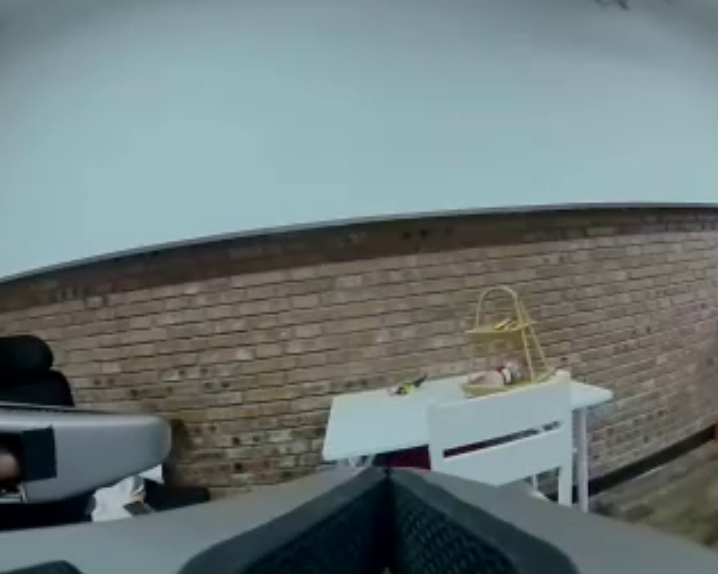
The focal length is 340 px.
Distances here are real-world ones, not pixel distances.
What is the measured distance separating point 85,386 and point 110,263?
1.846ft

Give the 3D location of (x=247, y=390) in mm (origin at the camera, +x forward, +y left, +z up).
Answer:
(1333, 455, -413)

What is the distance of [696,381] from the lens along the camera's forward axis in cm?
137.1

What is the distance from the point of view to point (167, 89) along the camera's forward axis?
1.313 metres

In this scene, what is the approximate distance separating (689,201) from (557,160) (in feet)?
2.822

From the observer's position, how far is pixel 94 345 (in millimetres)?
1340

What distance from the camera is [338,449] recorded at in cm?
76.9

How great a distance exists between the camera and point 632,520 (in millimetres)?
1042

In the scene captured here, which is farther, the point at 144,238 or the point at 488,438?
the point at 144,238

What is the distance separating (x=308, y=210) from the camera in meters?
1.283

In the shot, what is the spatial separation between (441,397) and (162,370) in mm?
1124

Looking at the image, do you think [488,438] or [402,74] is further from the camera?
[402,74]

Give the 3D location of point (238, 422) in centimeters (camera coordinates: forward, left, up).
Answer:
(131.8, 49.9, -54.6)

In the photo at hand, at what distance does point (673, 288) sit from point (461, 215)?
1.262 meters

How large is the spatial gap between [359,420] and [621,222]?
1569 mm

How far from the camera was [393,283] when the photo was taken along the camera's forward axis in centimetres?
139.1

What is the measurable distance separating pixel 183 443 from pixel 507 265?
5.170ft

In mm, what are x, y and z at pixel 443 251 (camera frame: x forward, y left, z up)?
(1409, -350, 150)

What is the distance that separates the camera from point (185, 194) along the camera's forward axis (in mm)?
1278

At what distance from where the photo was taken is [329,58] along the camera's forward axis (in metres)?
1.340

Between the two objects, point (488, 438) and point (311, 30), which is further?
point (311, 30)
